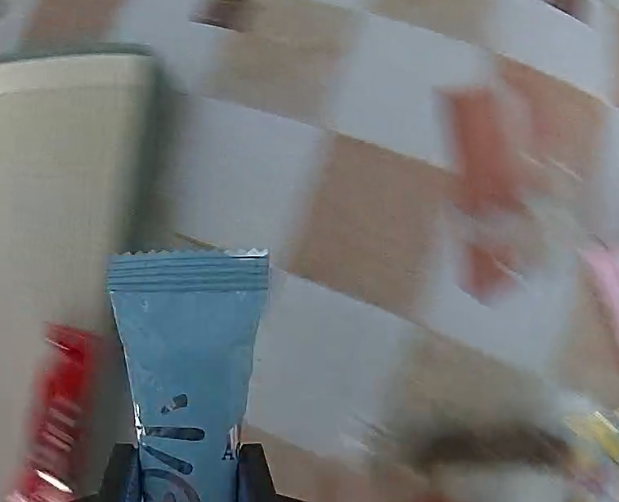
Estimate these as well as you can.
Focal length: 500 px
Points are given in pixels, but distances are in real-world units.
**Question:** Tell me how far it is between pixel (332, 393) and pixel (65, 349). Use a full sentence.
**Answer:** The Euclidean distance from pixel (332, 393) to pixel (65, 349) measures 4.7 in.

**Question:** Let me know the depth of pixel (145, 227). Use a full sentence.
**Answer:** The camera is separated from pixel (145, 227) by 8.4 in.

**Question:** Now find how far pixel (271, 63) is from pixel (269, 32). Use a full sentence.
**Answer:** Pixel (269, 32) and pixel (271, 63) sit about 0.7 in from each other.

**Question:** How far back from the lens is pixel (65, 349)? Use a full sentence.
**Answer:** The camera sees pixel (65, 349) at a depth of 7.9 in.

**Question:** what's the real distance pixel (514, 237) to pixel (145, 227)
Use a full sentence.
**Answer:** The 3D distance between pixel (514, 237) and pixel (145, 227) comes to 6.3 in.

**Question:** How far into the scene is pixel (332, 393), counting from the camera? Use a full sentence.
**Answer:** The z-distance from the camera to pixel (332, 393) is 8.0 in.

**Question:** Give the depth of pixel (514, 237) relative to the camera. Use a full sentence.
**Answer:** The range from the camera to pixel (514, 237) is 8.1 in.

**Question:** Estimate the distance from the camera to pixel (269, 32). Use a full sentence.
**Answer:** Measured from the camera, pixel (269, 32) is 9.0 in away.

